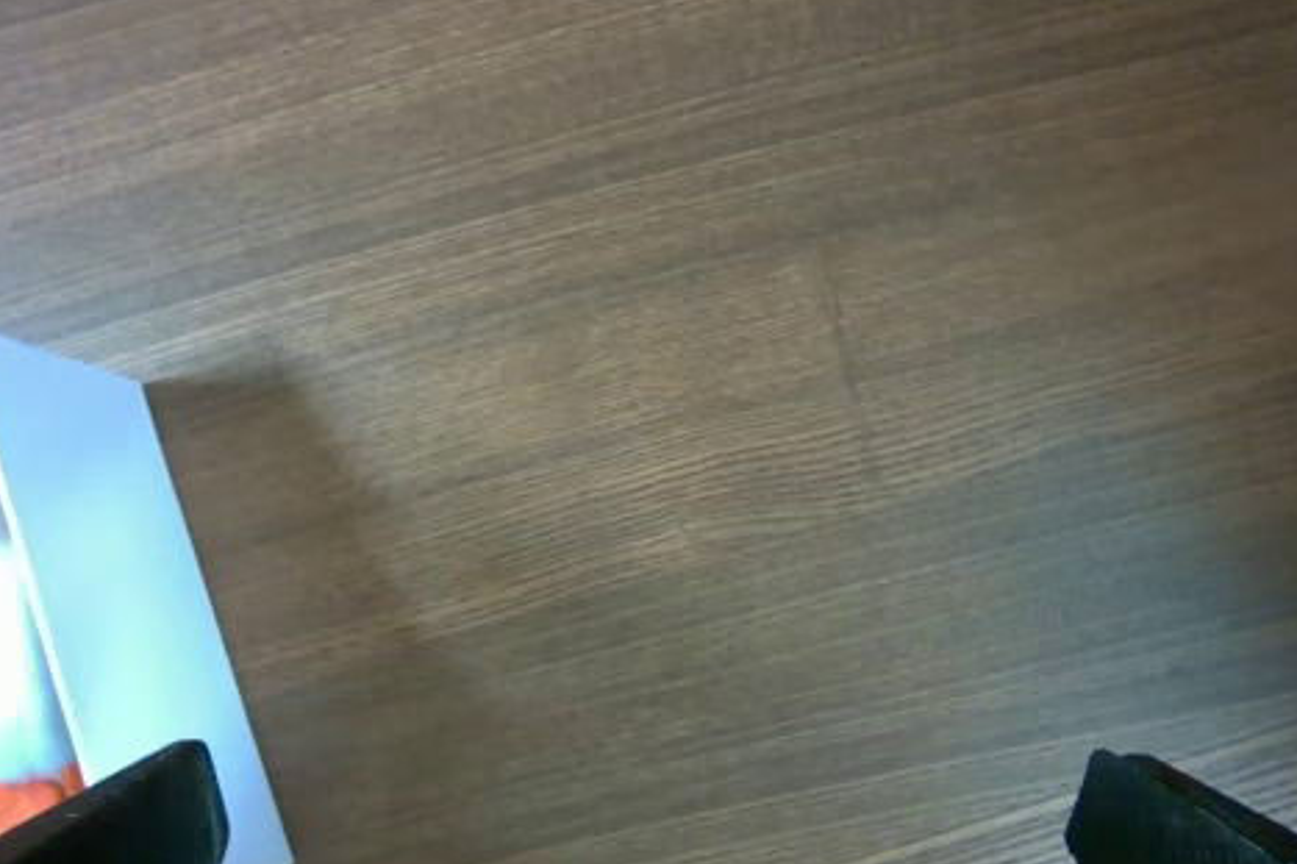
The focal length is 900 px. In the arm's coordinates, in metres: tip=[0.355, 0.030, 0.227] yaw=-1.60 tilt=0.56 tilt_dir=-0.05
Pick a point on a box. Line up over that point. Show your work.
Box: at (101, 534)
Going straight down, the gripper lands at: (669, 642)
Gap right in the picture ≈ -0.180 m
Gap up in the picture ≈ 0.035 m
Picture right, in the arm's axes = (cos(yaw), sin(yaw)) = (cos(-1.60), sin(-1.60)) = (-0.029, -1.000)
Picture up, in the arm's axes = (-sin(yaw), cos(yaw)) = (1.000, -0.029)
Move = gap right * picture right + gap up * picture up = -0.180 * (-0.029, -1.000) + 0.035 * (1.000, -0.029) = (0.040, 0.179) m
Target = tip + move = (0.355, 0.030) + (0.040, 0.179) = (0.395, 0.209) m
Length of the move = sqrt(0.040^2 + 0.179^2) = 0.183 m
Already lined up (within 0.02 m)? 0.183 >= 0.02, so no
